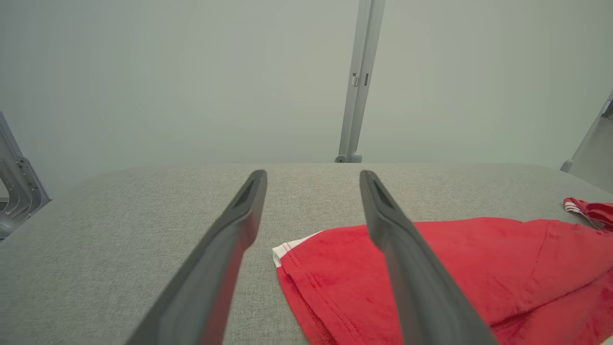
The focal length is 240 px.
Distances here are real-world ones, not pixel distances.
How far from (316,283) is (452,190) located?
30.3cm

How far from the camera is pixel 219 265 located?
0.06m

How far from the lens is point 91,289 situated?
20.9 cm

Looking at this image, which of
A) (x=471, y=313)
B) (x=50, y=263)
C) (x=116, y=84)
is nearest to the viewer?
(x=471, y=313)

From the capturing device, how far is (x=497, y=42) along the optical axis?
0.68 metres

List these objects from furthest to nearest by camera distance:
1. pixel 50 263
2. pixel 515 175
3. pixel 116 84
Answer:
pixel 116 84 > pixel 515 175 > pixel 50 263

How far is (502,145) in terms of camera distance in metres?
0.86

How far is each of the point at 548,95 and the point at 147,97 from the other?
1.28m

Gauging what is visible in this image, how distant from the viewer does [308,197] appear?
349 mm

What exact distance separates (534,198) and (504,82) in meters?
0.53

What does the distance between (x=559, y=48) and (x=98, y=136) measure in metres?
1.44

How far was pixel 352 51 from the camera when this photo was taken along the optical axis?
0.64 metres

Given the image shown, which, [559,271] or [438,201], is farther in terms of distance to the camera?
[438,201]

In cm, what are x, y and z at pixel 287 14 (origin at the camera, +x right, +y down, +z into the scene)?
(-4.9, -37.1, 57.6)

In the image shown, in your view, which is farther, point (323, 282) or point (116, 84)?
point (116, 84)

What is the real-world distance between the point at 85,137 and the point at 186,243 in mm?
660

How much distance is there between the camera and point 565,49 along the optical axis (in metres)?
0.71

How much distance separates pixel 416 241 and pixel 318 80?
0.65 meters

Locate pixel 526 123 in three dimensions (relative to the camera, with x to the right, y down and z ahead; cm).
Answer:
(79.6, -14.7, 82.4)

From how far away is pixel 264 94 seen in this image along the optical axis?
662 millimetres

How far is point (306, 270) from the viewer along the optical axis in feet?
0.75

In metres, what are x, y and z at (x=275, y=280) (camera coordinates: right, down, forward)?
(-0.031, 0.115, 0.229)

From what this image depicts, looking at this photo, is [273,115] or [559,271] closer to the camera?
[559,271]
